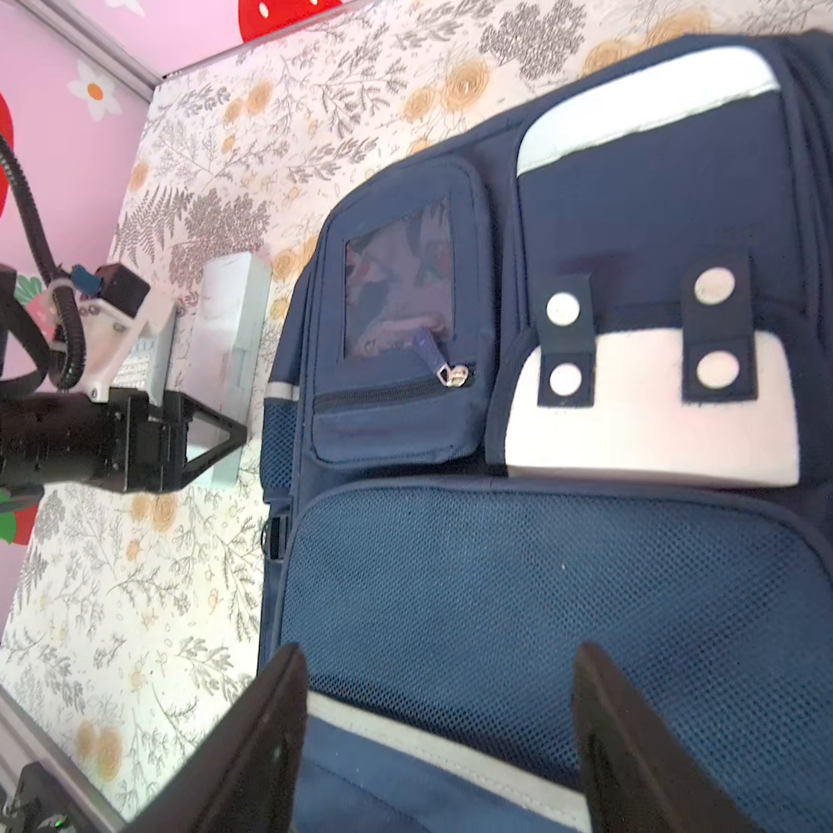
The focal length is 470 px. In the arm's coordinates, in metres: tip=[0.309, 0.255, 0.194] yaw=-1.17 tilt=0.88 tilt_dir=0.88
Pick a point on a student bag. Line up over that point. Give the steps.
Student bag: at (611, 577)
Spot straight below the gripper: (561, 614)
Error right in the image ≈ 0.020 m
Error up in the image ≈ 0.013 m
Image right, in the arm's axes = (cos(yaw), sin(yaw)) = (cos(-1.17), sin(-1.17)) = (0.390, -0.921)
Image up, in the arm's axes = (-sin(yaw), cos(yaw)) = (0.921, 0.390)
Move = error right × image right + error up × image up = 0.020 × (0.390, -0.921) + 0.013 × (0.921, 0.390) = (0.020, -0.013) m
New position = tip + move = (0.309, 0.255) + (0.020, -0.013) = (0.329, 0.242) m
Distance to move = √(0.020² + (-0.013)²) = 0.024 m
Lined up already (within 0.02 m)? 0.024 ≥ 0.02, so no
